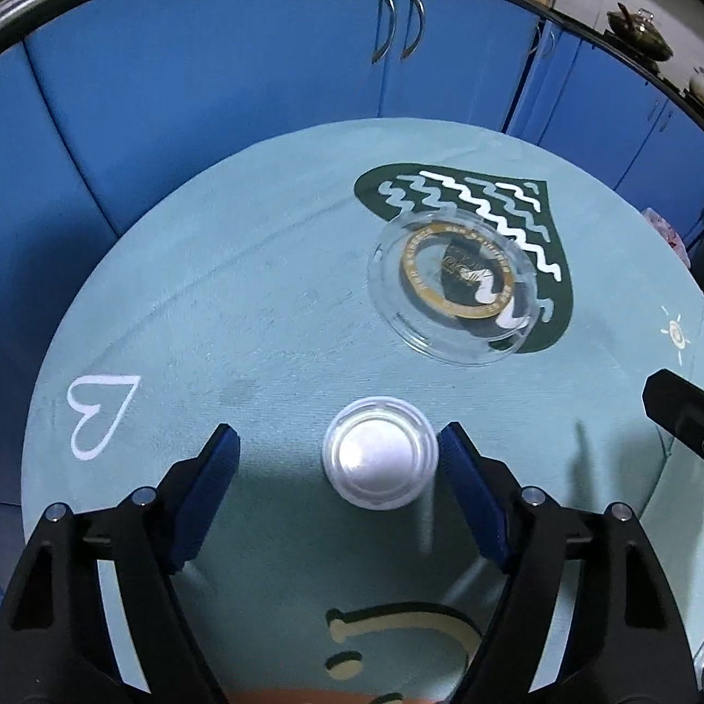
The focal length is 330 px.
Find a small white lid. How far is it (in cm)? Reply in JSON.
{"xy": [379, 451], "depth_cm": 11.7}
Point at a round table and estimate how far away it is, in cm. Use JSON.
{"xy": [243, 302], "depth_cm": 14.7}
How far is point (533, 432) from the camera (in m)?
0.124
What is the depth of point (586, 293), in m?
0.160
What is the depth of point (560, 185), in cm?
21.2
